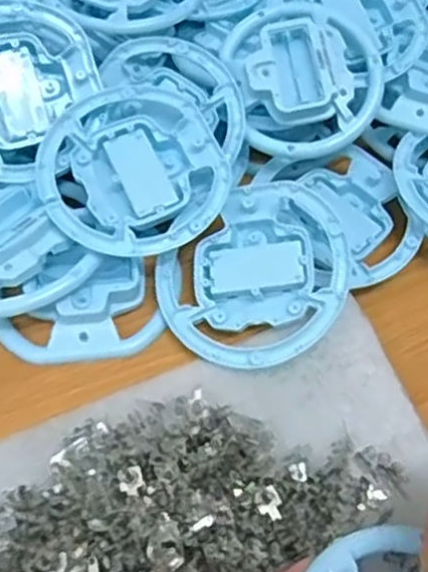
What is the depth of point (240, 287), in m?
0.378
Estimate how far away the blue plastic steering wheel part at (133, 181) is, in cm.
40.9
